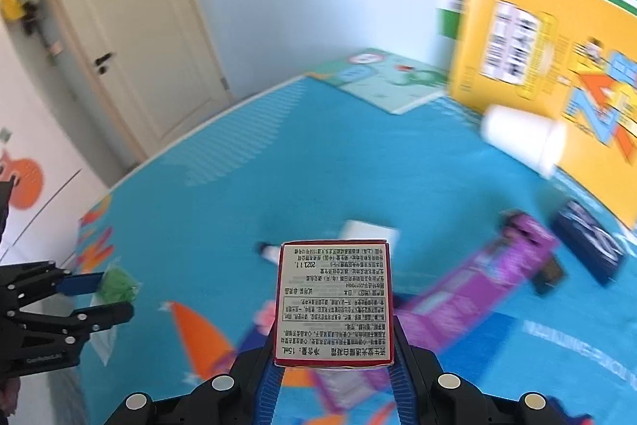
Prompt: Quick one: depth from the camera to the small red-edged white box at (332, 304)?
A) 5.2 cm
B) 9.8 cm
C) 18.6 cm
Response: B

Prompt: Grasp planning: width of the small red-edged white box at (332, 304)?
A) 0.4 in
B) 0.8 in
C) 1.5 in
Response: C

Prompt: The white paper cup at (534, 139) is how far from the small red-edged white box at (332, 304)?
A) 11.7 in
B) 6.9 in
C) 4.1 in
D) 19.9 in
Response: A

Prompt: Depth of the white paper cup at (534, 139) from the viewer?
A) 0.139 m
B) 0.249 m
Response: B

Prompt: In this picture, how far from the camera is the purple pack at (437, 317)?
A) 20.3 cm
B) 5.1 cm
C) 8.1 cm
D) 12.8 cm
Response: A

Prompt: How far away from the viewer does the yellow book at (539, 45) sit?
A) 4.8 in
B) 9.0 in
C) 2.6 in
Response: B

